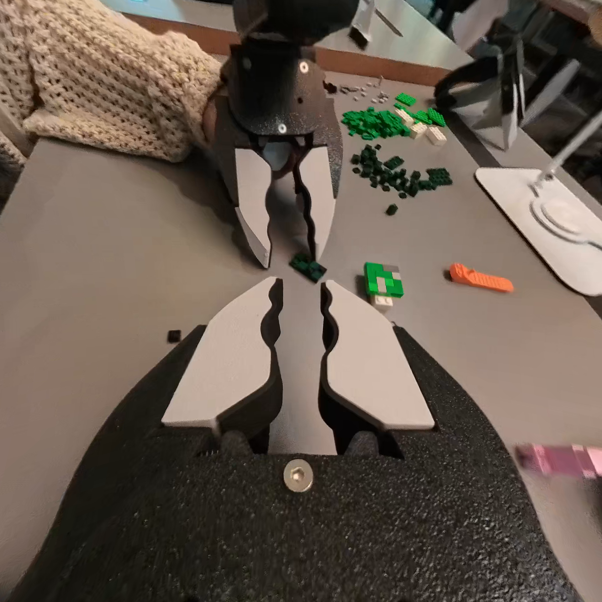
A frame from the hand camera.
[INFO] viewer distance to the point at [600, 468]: 15.3 cm
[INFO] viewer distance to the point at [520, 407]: 20.6 cm
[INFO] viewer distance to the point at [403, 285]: 24.9 cm
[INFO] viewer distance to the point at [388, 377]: 7.4 cm
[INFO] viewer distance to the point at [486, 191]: 36.5 cm
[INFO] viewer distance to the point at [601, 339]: 25.9 cm
